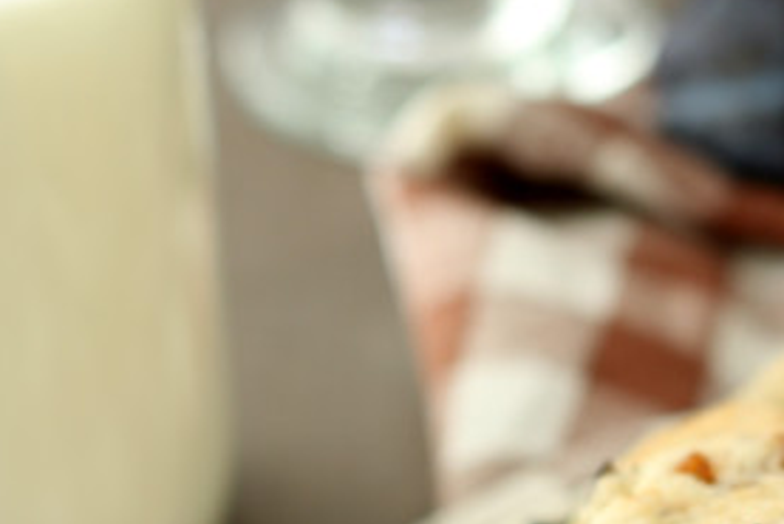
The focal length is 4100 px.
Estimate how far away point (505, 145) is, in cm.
52.8
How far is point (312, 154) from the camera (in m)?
0.557
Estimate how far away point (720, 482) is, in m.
0.396
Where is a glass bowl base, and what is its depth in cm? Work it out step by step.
Location: (440, 43)
Edge pixels: (230, 83), (655, 4)
Span in the image = sqrt((655 - 230)^2 + (83 - 4)^2) = 432 px
Physical span ≈ 6.0 cm
Depth = focal length * physical span / span in the image = 4100 * 6.0 / 432 = 56.9 cm
